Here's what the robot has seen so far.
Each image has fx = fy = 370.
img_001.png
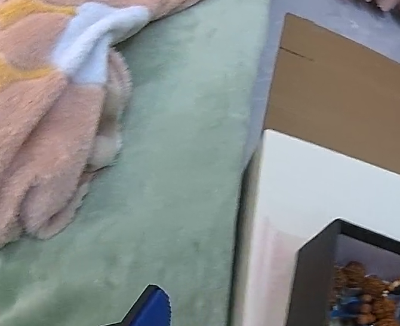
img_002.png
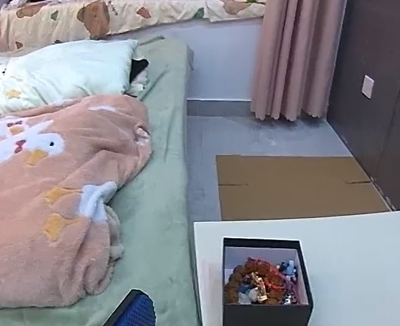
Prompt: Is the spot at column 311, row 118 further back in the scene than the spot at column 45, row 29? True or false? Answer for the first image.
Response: True

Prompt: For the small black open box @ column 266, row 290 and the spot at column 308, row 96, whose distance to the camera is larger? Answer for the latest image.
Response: The farther one is the spot at column 308, row 96.

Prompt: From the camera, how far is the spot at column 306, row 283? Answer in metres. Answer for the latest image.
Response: 0.414 m.

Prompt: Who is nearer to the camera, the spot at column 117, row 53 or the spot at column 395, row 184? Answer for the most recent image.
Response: Looks like the spot at column 117, row 53.

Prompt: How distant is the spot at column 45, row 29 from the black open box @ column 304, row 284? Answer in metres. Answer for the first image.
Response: I'd say 0.251 m.

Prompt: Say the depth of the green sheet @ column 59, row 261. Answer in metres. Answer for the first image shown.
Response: Estimated at 0.226 m.

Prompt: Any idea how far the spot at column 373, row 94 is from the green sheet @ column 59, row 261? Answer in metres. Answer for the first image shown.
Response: approx 1.152 m

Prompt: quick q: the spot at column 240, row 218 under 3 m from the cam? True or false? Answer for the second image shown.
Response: True

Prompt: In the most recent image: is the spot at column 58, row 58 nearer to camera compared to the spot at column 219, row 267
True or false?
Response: False

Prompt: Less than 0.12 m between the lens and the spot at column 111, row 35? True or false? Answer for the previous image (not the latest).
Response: False

